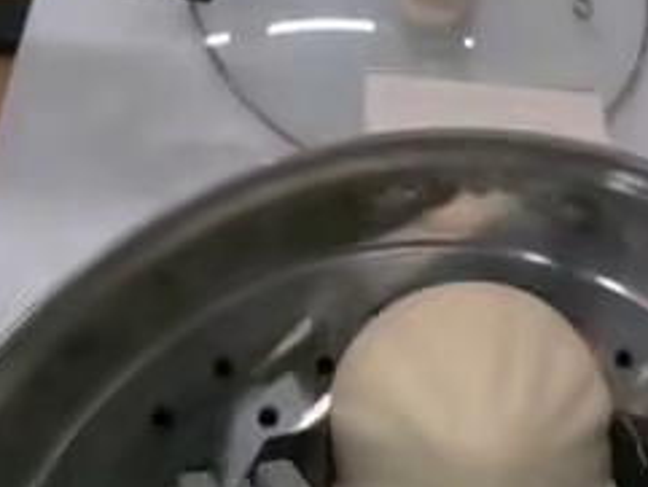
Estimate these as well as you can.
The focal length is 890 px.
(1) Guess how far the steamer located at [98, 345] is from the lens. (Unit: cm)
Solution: I'd estimate 25.9 cm.
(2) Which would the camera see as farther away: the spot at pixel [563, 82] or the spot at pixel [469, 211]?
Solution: The spot at pixel [563, 82] is deeper.
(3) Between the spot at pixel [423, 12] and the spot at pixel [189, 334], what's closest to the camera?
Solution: The spot at pixel [189, 334] is closer to the camera.
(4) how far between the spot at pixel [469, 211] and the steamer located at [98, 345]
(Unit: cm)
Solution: Approximately 11.5 cm.
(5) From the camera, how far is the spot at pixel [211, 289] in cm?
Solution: Looks like 26.9 cm.
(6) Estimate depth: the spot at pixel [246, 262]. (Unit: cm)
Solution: 26.9 cm.
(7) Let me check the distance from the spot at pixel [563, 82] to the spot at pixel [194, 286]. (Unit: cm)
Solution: It comes to 31.0 cm.
